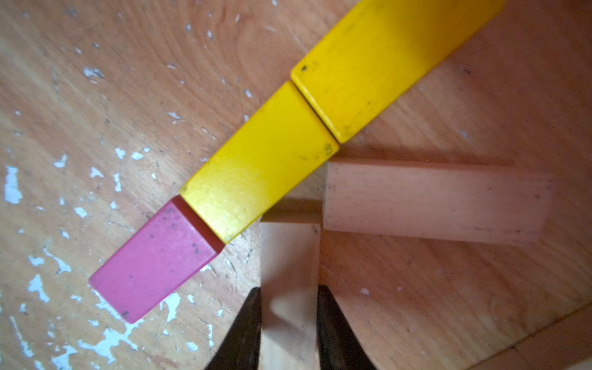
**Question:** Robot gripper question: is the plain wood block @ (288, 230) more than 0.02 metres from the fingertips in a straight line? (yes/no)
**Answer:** Yes

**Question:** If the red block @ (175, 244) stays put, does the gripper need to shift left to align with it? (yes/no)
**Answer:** Yes

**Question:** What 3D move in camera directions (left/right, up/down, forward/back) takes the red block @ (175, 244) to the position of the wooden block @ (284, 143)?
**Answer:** 0.045 metres to the right; 0.037 metres up; 0.012 metres back

